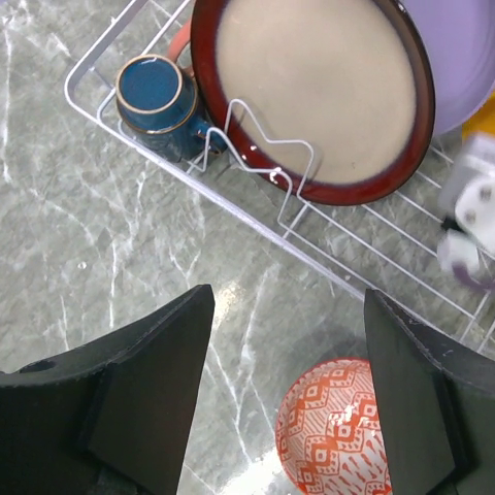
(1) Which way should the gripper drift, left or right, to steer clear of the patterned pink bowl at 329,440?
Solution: Left.
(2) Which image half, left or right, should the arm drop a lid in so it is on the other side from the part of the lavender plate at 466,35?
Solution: Left.
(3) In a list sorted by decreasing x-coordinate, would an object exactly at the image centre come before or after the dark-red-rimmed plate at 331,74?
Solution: After.
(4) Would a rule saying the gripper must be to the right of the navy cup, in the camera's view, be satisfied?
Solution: Yes.
